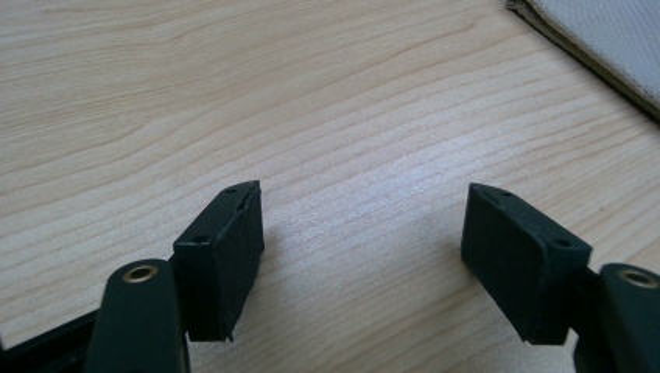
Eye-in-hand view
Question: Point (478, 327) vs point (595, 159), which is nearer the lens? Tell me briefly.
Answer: Depth-wise, of point (478, 327) and point (595, 159), the nearer is point (478, 327).

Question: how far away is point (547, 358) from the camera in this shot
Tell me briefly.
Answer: The camera is separated from point (547, 358) by 3.6 inches.

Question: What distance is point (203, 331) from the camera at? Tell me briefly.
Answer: Looking through the camera, point (203, 331) is about 2.6 inches away.

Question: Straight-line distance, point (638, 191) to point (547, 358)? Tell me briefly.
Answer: The 3D distance between point (638, 191) and point (547, 358) comes to 2.8 inches.

